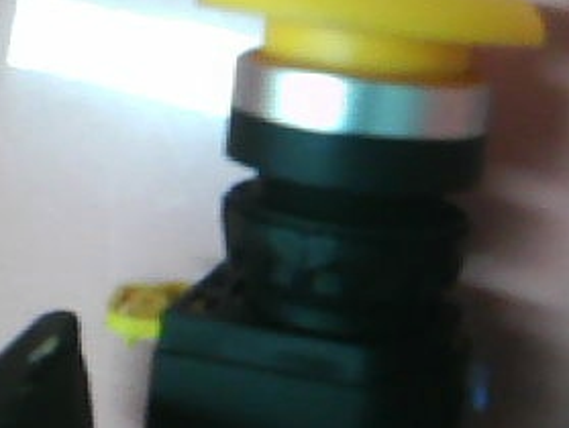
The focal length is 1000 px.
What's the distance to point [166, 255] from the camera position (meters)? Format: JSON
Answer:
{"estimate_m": 0.142}
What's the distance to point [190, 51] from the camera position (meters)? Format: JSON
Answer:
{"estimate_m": 0.136}
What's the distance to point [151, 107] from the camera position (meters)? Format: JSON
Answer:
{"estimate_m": 0.139}
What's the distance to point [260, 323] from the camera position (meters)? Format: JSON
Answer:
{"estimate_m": 0.110}
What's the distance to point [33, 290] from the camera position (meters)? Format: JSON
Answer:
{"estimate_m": 0.147}
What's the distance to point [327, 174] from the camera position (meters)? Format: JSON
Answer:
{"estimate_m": 0.105}
